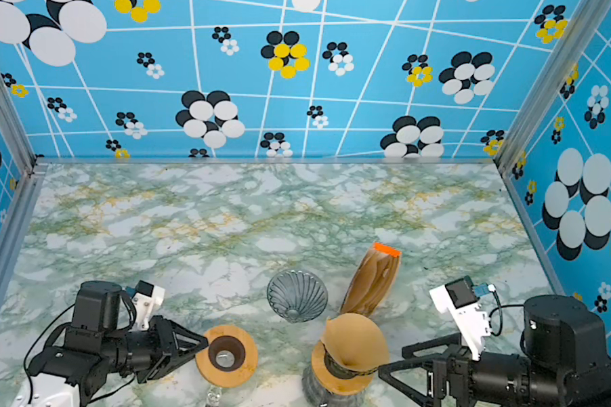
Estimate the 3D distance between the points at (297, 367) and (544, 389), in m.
0.44
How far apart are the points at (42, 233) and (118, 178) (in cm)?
21.8
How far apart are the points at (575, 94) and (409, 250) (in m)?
0.46
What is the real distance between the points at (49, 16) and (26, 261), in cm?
50.2
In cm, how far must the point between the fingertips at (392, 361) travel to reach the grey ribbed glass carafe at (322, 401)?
19.6
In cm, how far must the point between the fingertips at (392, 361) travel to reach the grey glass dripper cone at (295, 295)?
31.9
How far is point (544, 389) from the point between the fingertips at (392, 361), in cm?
17.2
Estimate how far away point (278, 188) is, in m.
1.19
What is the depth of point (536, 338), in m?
0.52
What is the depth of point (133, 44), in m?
1.03
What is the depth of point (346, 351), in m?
0.79
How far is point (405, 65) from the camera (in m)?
1.07
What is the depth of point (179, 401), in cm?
86.8
